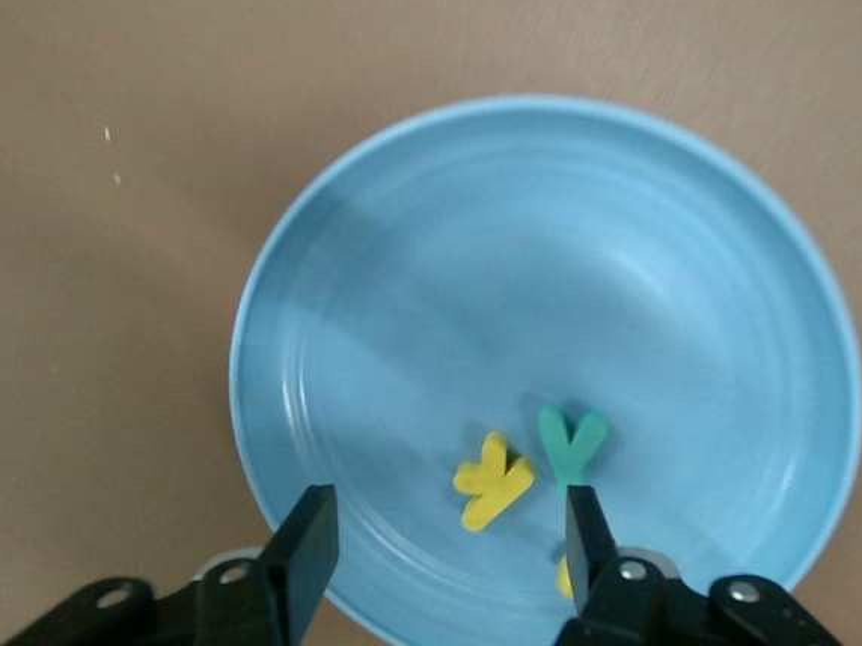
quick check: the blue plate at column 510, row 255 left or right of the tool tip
right
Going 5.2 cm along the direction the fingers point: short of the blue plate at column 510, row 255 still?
No.
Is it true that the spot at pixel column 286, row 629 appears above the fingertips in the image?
No.
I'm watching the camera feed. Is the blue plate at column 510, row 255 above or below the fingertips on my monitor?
Above.
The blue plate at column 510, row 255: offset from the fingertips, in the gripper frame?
1.8 cm right; 7.1 cm up; 3.5 cm forward.
